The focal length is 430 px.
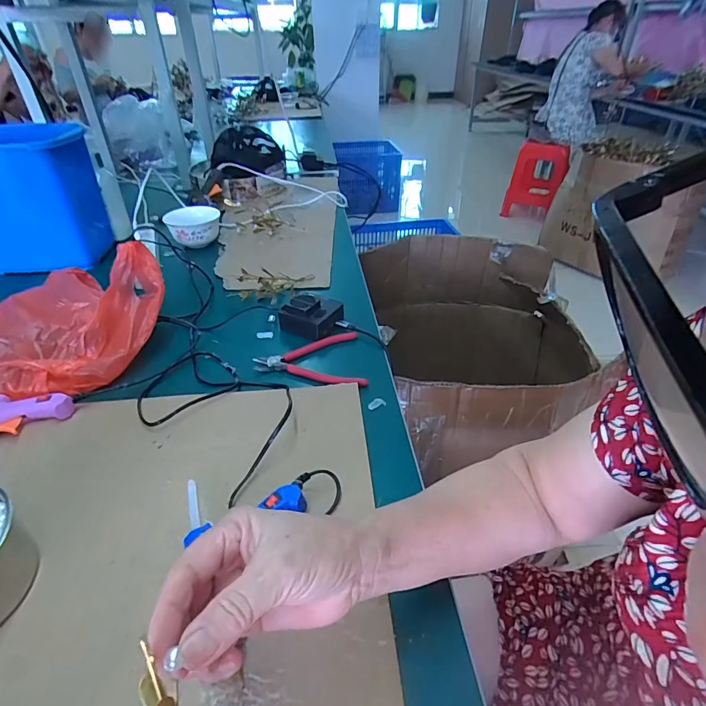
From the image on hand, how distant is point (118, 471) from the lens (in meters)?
0.45

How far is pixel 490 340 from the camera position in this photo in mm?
1170

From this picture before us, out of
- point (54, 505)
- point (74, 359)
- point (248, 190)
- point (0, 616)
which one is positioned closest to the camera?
point (0, 616)

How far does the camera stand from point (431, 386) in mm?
586

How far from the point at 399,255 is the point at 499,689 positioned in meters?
0.81

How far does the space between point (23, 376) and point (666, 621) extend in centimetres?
65.0

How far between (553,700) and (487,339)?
2.902 ft

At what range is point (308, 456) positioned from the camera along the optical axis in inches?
17.78

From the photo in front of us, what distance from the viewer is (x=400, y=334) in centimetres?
120.2

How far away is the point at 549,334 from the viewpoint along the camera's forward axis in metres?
1.06

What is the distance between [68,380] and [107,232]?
1.734ft

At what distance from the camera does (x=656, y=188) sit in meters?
2.00

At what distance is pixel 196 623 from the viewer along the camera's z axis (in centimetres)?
20.3

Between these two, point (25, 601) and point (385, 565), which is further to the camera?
point (25, 601)

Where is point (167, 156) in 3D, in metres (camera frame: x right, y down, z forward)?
(-0.674, -0.714, 1.555)

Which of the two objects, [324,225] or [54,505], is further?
[324,225]

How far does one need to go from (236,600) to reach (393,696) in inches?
6.35

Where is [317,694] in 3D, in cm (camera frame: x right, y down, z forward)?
(-2.4, 23.3, 29.1)

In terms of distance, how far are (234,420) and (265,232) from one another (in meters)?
0.59

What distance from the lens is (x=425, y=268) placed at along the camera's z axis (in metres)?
1.05

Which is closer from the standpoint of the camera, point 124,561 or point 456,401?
point 124,561

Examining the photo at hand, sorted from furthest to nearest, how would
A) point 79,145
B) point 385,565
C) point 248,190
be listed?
point 248,190, point 79,145, point 385,565

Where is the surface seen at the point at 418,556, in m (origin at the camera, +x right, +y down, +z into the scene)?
(0.044, 0.137, 0.289)
